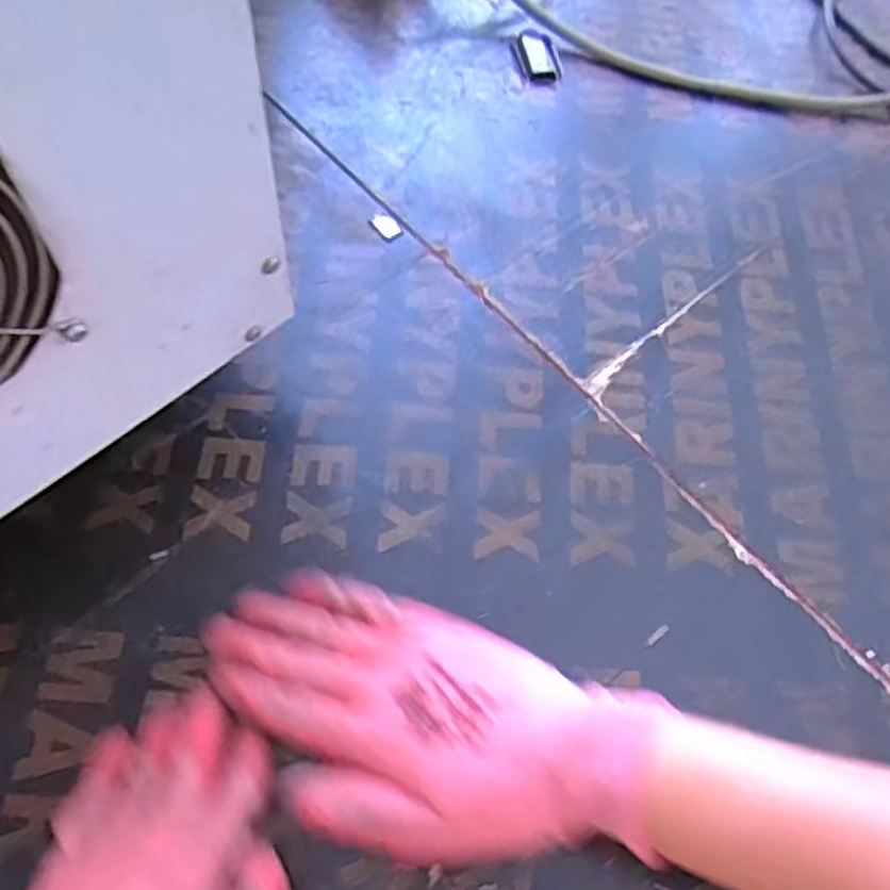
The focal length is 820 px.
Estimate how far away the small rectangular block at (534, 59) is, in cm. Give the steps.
Edges: (529, 30), (545, 82)
True size ≈ 3.8 cm
Size in the image = √((545 − 529)² + (82 − 30)²) = 54 px
Depth = focal length × true size ÷ size in the image = 820 × 3.8 ÷ 54 = 57.7 cm
